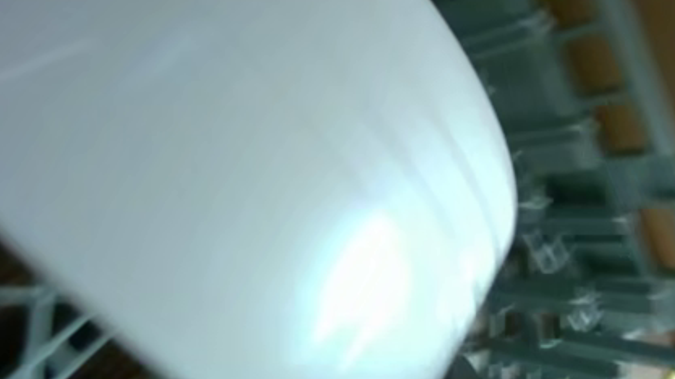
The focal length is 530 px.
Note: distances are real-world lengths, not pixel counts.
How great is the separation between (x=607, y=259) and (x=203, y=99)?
0.330 meters

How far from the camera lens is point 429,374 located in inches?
3.17

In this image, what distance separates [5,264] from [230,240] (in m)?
0.134

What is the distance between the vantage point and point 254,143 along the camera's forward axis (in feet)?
0.221

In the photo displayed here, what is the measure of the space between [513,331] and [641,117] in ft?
0.452

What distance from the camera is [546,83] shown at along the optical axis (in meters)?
0.269

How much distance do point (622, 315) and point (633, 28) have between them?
0.195 metres

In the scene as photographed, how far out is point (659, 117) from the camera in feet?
0.826

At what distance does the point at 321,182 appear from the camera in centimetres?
7.0

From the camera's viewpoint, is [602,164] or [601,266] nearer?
[602,164]

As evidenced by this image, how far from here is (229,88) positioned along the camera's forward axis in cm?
6.7

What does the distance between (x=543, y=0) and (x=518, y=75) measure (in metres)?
0.040

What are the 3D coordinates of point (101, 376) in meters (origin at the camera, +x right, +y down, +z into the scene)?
(-0.078, 0.063, 0.184)

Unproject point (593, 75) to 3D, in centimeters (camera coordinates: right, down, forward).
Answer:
(13.2, -5.9, 25.9)

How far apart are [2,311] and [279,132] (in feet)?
0.477

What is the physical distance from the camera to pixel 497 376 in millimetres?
303

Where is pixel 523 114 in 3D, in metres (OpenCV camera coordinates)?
(0.105, -0.042, 0.286)

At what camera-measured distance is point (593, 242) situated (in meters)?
0.321

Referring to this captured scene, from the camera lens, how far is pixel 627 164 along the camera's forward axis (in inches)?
10.78
